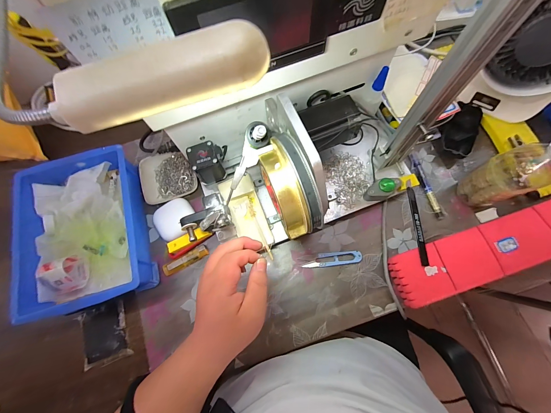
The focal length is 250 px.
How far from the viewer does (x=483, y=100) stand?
470mm

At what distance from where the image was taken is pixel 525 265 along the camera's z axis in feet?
1.25

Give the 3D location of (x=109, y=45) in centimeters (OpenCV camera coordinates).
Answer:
(-12.3, -12.0, 19.0)

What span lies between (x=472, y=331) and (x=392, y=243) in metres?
0.89

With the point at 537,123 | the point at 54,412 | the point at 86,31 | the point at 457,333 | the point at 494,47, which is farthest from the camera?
the point at 457,333

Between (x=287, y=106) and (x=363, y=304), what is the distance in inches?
12.54

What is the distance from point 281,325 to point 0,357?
1.519ft

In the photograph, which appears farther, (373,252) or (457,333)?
(457,333)

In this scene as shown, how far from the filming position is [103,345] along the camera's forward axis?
1.315ft

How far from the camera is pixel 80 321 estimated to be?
16.50 inches

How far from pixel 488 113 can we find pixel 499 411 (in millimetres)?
495

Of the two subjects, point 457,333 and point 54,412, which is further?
point 457,333

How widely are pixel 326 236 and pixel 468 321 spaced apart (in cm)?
94.7

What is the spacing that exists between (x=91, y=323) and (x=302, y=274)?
13.81 inches

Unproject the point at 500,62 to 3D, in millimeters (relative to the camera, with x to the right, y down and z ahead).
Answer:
(368, -236, 415)

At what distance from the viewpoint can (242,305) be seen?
0.820 ft

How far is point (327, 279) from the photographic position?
0.42m

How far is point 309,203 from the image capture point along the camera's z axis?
0.26 meters

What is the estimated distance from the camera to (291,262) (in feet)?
1.40

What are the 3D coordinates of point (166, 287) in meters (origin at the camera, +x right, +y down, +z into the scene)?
(-0.183, 0.137, 0.430)

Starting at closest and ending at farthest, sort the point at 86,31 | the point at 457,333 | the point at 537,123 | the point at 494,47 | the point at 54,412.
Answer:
the point at 86,31, the point at 494,47, the point at 54,412, the point at 537,123, the point at 457,333

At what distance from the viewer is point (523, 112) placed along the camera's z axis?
45.6 cm

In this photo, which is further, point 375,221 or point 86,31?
point 375,221
